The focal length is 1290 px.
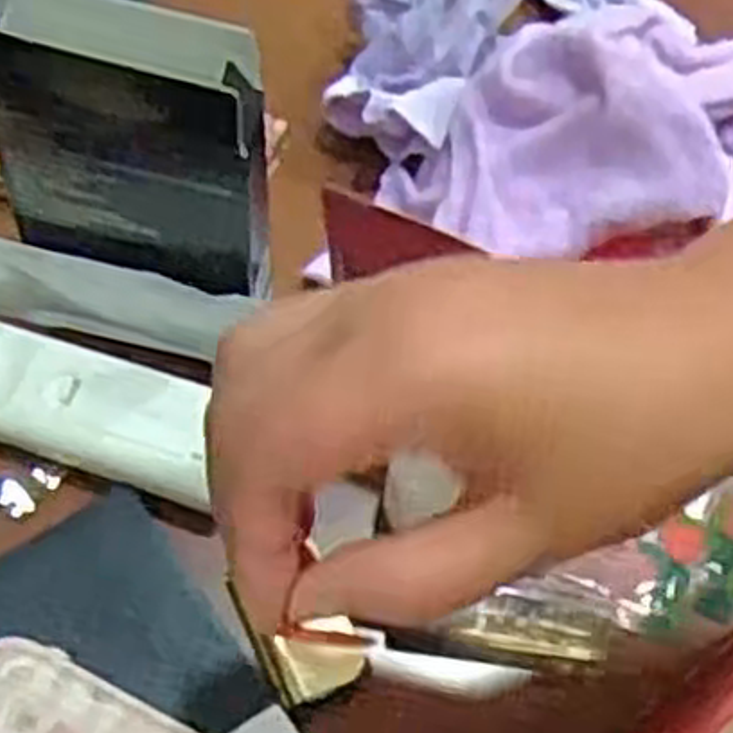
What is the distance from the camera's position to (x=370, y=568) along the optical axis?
0.293m

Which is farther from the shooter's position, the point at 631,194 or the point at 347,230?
the point at 631,194

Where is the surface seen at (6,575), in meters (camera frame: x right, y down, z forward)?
(-0.146, 0.085, 0.512)

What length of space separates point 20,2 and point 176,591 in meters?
0.228

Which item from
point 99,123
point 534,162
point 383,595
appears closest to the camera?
point 383,595

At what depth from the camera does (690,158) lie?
523mm

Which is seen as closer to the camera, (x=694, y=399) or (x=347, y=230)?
(x=694, y=399)

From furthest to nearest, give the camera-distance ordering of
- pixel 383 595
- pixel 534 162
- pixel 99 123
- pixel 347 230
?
pixel 534 162
pixel 99 123
pixel 347 230
pixel 383 595

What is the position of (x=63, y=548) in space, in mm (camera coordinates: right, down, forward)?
(-124, 75, 518)

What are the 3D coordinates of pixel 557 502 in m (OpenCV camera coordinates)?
(0.042, 0.030, 0.286)

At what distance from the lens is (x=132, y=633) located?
19.59 inches

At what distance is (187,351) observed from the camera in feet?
1.813

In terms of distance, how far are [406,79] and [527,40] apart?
5.9 centimetres

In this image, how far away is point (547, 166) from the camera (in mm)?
550

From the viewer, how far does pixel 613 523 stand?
0.288m

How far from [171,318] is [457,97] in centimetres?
16.3

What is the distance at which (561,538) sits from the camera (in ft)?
0.939

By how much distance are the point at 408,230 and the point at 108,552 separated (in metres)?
0.189

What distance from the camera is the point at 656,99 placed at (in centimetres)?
51.5

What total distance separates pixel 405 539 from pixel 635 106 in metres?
0.283

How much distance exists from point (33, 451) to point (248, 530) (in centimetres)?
26.7

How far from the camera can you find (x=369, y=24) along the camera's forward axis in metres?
0.607
